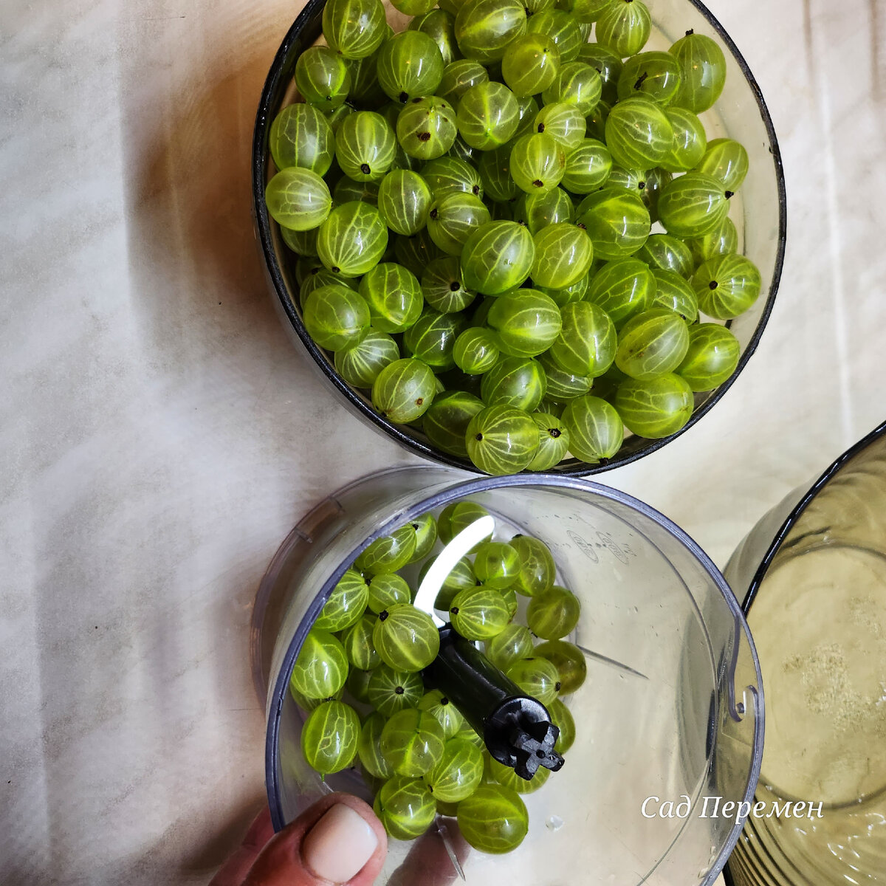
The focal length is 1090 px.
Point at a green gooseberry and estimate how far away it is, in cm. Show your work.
Pixel: (654, 404)
Edges: (615, 407), (692, 403)
Size in the image = sqrt((692 - 615)**2 + (407 - 403)**2) = 77 px
Actual size ~ 1.9 cm
Distance = focal length * actual size / size in the image = 1090 * 1.9 / 77 = 26.9 cm
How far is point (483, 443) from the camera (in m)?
0.25
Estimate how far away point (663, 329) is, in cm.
25.8
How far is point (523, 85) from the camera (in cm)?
26.4
